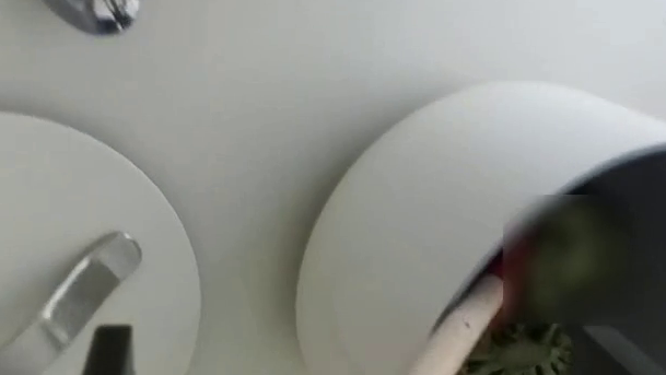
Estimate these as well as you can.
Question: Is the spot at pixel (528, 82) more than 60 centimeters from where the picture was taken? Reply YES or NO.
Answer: NO

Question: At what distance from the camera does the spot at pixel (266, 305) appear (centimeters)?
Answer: That's 41.4 centimeters.

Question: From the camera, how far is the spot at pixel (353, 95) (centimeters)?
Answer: 39.2 centimeters from the camera.

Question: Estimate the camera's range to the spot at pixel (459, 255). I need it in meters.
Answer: 0.308 meters from the camera.

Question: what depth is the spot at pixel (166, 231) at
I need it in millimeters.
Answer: I'd estimate 354 millimeters.

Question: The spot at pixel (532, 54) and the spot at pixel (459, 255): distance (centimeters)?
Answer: roughly 16.9 centimeters

